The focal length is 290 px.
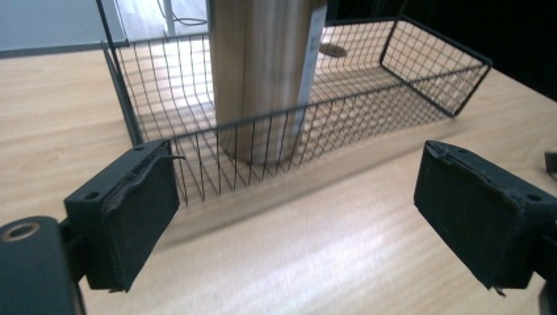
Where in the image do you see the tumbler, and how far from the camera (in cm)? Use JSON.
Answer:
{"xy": [263, 72], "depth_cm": 20.0}

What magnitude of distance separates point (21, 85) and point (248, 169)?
0.920 ft

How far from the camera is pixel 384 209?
0.820 ft

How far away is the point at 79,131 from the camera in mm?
277

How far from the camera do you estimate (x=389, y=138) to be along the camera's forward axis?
1.043ft

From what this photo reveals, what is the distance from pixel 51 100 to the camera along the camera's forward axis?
304mm

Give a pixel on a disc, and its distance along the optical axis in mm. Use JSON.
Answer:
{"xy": [333, 50], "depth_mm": 455}

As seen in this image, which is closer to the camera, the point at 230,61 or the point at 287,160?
the point at 230,61

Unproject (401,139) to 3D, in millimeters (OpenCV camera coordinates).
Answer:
(138, -20, 319)

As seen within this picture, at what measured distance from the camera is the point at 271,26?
0.180 meters

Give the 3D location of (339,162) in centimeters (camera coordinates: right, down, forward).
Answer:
(6.0, 0.4, 28.4)

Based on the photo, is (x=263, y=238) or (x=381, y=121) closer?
(x=263, y=238)

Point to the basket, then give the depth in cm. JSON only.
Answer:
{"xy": [401, 99], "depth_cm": 37.5}

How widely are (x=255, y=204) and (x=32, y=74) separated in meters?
0.318

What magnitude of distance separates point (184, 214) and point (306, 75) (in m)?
0.145

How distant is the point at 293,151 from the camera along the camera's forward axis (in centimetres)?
27.4

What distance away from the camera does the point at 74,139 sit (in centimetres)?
26.9

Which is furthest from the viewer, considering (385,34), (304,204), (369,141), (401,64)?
(385,34)

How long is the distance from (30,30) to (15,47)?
119 millimetres

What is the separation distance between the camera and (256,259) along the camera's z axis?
0.681ft
